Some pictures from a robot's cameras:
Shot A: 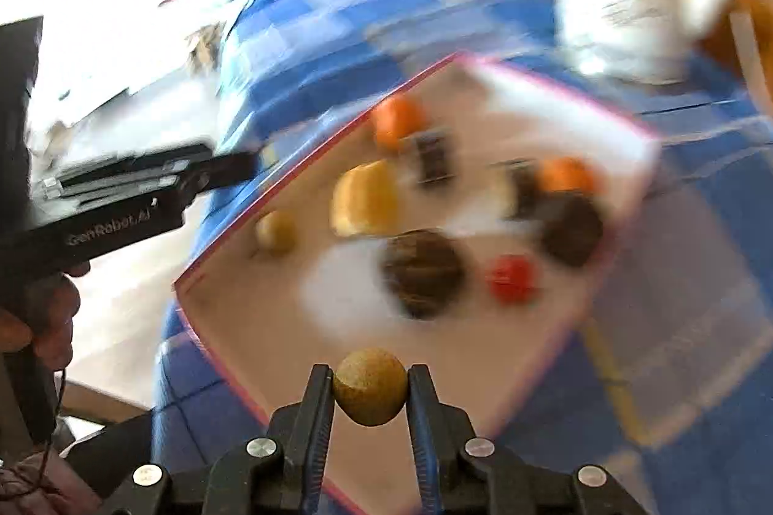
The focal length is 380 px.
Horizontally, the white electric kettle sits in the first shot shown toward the right.
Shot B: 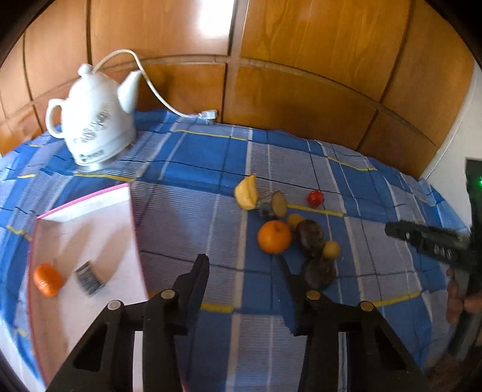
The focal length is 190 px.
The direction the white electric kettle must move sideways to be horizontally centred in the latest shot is right.
